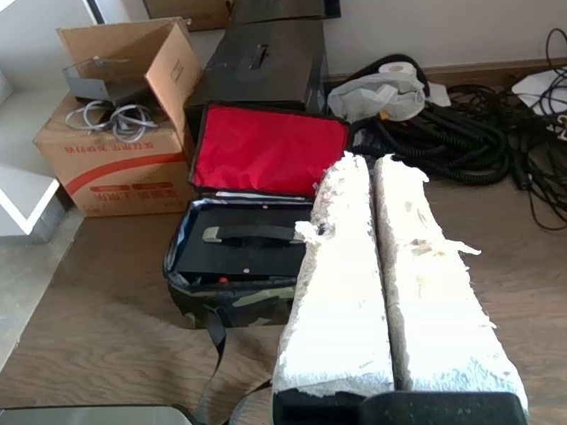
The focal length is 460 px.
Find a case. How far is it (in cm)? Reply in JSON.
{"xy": [269, 149], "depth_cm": 88.9}
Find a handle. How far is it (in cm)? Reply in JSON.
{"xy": [279, 233], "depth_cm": 79.9}
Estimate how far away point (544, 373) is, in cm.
72.9
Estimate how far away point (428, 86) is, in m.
1.290
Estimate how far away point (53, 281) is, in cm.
97.8
